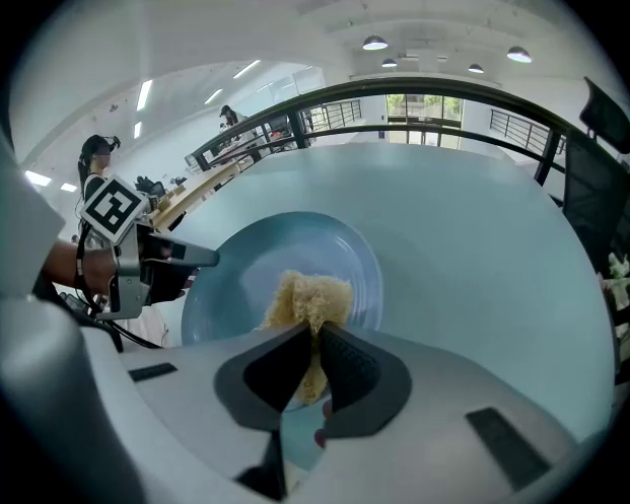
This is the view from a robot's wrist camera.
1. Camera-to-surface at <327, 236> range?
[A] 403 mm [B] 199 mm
B
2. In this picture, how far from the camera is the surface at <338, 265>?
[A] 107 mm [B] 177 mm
B
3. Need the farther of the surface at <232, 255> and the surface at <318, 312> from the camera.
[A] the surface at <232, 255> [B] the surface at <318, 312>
A
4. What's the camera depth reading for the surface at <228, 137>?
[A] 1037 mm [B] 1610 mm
A
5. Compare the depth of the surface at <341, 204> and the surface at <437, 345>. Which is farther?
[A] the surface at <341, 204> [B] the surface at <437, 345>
A
